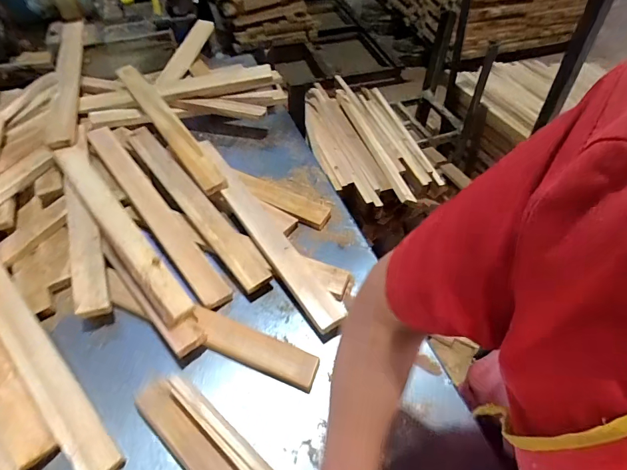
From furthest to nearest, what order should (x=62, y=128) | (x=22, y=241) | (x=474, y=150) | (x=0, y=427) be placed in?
(x=474, y=150)
(x=62, y=128)
(x=22, y=241)
(x=0, y=427)

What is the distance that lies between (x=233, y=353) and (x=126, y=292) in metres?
0.233

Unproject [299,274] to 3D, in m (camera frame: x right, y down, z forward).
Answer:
(-0.024, 0.070, 0.663)

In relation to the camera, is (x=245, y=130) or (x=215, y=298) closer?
(x=215, y=298)

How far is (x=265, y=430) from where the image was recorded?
53.9 cm

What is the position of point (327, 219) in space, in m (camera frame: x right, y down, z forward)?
(0.029, -0.033, 0.793)

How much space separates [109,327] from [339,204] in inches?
20.12

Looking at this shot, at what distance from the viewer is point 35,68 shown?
1.237m

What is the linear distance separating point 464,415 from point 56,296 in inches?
27.93

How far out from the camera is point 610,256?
0.158 m

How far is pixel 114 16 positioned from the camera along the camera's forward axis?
1325mm

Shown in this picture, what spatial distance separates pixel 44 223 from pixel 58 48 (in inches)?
25.91

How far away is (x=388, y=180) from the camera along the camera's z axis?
111.8cm

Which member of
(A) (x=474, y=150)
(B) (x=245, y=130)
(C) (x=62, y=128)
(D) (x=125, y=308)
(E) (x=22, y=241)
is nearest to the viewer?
(D) (x=125, y=308)

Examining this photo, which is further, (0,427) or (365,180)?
(365,180)

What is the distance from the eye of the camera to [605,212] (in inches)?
6.01

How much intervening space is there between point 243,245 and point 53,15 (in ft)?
3.674

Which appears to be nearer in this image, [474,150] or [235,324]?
[235,324]

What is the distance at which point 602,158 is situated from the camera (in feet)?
0.499

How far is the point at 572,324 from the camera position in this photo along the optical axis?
0.187 metres

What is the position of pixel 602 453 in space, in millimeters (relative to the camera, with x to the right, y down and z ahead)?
(143, 108, 186)

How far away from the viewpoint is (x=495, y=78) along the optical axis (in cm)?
141.6

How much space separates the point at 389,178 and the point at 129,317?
30.88 inches
